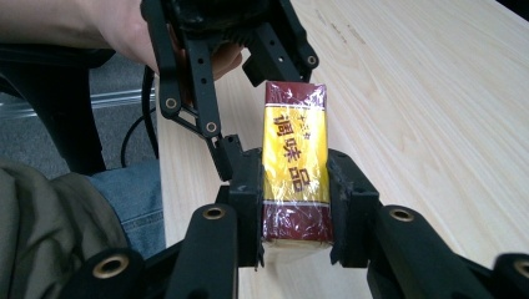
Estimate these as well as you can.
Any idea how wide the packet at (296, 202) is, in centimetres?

2.1 centimetres

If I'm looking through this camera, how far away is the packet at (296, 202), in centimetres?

8.7 centimetres

